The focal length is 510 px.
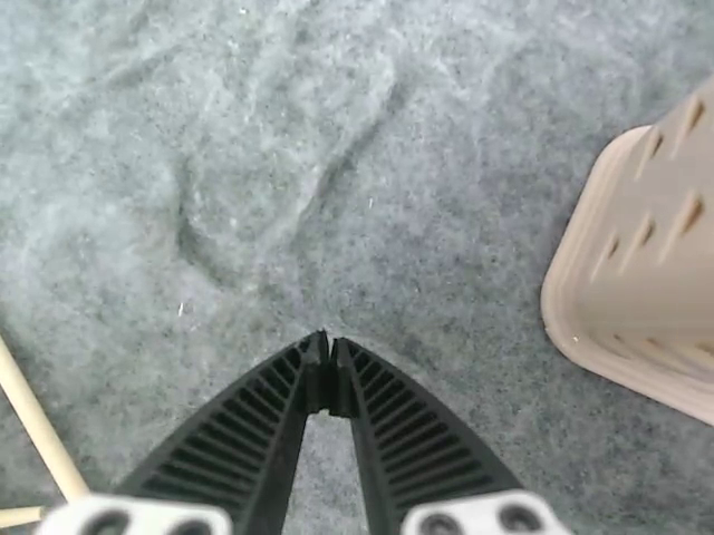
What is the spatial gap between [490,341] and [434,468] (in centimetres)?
6.3

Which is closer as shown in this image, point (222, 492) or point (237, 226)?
point (222, 492)

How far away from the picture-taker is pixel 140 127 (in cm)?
15.7

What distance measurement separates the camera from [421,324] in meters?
0.145

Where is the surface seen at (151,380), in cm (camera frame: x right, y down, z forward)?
(-5.8, 3.4, 14.8)

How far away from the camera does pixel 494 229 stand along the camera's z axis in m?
0.146

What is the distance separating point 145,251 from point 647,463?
15.3cm

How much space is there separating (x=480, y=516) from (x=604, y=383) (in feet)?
0.274

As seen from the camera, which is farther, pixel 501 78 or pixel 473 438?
pixel 501 78

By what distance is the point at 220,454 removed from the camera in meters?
0.089

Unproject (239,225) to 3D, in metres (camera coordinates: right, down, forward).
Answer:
(-0.034, -0.011, 0.151)

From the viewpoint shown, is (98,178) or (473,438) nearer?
(473,438)

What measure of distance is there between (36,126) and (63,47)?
0.027 m

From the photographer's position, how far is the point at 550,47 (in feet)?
0.493

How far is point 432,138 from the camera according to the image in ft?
0.494

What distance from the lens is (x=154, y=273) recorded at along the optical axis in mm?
151

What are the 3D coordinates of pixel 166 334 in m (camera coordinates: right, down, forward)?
(-0.054, 0.021, 0.149)

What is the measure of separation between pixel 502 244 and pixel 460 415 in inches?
1.95

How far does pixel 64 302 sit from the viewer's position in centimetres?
15.2

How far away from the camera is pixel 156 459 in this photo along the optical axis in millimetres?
86

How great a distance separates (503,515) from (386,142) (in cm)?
10.7
